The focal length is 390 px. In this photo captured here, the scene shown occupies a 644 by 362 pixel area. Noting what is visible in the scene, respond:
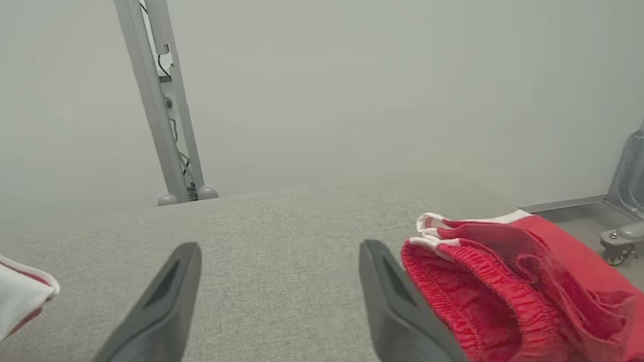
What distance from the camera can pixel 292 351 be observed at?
0.790 feet

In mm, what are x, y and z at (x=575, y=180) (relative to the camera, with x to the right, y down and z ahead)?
(565, 2, 949)

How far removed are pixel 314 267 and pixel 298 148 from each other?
0.47 m

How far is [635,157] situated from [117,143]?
3.537 feet

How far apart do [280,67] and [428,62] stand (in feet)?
0.87

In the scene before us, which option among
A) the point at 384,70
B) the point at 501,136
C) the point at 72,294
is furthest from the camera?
the point at 501,136

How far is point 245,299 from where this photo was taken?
28.2 cm

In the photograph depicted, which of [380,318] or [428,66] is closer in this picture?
[380,318]

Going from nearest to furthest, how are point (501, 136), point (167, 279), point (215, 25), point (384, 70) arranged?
1. point (167, 279)
2. point (215, 25)
3. point (384, 70)
4. point (501, 136)

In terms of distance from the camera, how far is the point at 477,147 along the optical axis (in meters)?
0.85

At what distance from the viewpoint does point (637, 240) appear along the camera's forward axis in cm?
83.0

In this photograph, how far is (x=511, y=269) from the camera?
23.7 cm

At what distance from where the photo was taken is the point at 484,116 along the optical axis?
2.700 ft

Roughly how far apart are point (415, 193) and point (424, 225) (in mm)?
149

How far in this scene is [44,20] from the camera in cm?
56.3

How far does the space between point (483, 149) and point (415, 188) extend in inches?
18.19

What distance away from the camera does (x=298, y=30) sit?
67.2 cm

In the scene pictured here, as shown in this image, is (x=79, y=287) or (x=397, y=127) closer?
(x=79, y=287)

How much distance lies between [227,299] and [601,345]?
21.9 centimetres

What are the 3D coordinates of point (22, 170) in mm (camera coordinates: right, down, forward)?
(-519, -22, 632)

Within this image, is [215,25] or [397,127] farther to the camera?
[397,127]

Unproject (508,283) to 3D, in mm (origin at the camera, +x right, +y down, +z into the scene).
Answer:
(101, 56, 222)

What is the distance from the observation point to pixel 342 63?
2.337 feet
